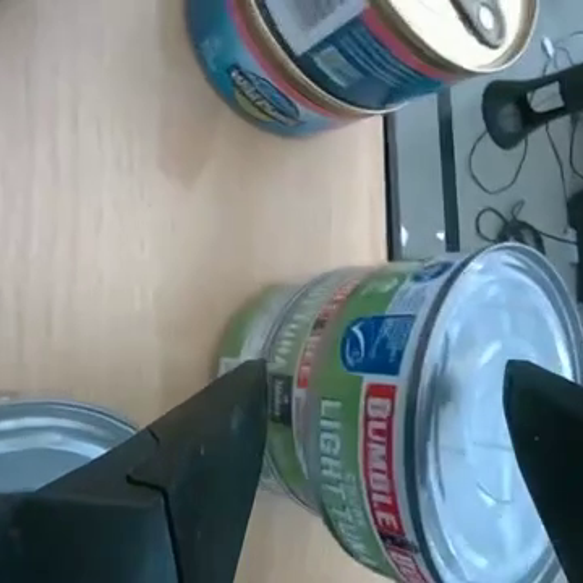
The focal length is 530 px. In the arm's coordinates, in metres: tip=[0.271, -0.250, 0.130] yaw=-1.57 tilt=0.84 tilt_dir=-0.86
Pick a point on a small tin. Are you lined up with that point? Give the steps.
Small tin: pixel (271, 94)
Going straight down, the gripper lands at: (369, 382)
Gap right in the image ~ 0.006 m (measured parallel to the ground, though from here the point appears left of the landing spot)
Gap up in the image ~ 0.091 m
Image right, in the arm's axes = (cos(yaw), sin(yaw)) = (cos(-1.57), sin(-1.57)) = (0.001, -1.000)
Image up, in the arm's axes = (-sin(yaw), cos(yaw)) = (1.000, 0.001)
Move = gap right * image right + gap up * image up = 0.006 * (0.001, -1.000) + 0.091 * (1.000, 0.001) = (0.091, -0.006) m
Target = tip + move = (0.271, -0.250) + (0.091, -0.006) = (0.362, -0.256) m
Length of the move = sqrt(0.091**2 + (-0.006)**2) = 0.091 m
Lined up (within 0.02 m)? 0.091 >= 0.02, so no
